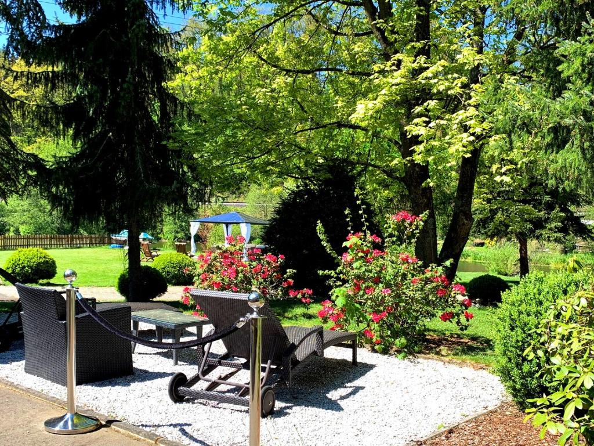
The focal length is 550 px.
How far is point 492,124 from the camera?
859 centimetres

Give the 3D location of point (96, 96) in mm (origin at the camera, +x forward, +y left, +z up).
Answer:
(11195, 4091, 2580)

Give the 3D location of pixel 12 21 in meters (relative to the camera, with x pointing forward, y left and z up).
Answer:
(10.47, 5.42, 3.84)

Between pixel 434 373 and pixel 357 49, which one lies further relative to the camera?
pixel 357 49

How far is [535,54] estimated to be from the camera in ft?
27.1

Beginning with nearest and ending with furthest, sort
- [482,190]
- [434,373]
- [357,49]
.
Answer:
[434,373] → [357,49] → [482,190]

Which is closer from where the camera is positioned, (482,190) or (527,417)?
(527,417)

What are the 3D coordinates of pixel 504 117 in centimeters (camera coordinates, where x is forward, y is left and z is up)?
(751, -283, 145)

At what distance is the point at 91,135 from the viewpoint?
11773 millimetres

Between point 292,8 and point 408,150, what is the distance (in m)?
4.28

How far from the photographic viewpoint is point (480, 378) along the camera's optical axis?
5512mm

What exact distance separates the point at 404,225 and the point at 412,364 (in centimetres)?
252

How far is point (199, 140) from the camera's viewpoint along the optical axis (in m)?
10.9

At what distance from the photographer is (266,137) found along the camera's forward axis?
1138 cm

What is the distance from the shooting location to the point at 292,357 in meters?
4.87

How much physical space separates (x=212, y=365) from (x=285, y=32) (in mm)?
10366

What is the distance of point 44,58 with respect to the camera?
11.0 meters

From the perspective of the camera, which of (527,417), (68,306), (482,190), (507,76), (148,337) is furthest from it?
(482,190)

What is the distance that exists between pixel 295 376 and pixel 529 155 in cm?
590

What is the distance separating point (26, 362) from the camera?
212 inches

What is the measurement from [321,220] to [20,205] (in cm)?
3028

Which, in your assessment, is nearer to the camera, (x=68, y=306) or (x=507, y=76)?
(x=68, y=306)

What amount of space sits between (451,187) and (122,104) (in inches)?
432
